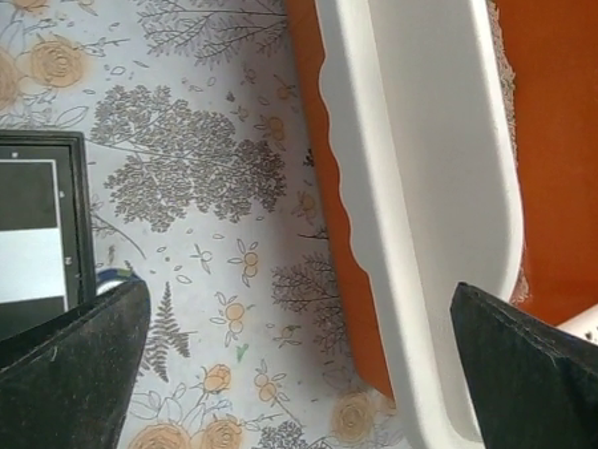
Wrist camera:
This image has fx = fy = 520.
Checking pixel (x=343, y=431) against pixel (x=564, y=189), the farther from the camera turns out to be pixel (x=564, y=189).
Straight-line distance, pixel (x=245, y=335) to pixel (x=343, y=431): 11.1 centimetres.
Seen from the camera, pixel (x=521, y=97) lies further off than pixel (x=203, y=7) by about 12.7 centimetres.
